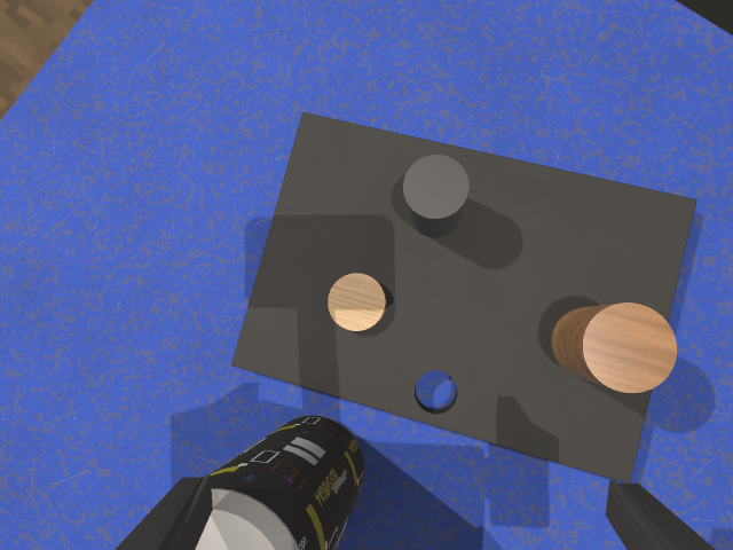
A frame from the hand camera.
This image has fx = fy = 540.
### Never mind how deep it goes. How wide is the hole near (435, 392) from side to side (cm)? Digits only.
2.1

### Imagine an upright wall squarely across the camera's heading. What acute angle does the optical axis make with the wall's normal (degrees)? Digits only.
81

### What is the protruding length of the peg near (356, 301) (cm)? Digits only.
0.8

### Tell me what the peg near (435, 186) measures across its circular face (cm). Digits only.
2.7

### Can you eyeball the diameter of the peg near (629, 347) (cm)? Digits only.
3.3

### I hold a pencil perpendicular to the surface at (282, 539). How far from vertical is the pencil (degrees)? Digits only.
45

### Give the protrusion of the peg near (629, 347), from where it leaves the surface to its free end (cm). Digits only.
5.4

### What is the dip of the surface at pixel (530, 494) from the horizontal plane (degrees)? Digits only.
0

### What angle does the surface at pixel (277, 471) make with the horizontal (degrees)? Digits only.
90

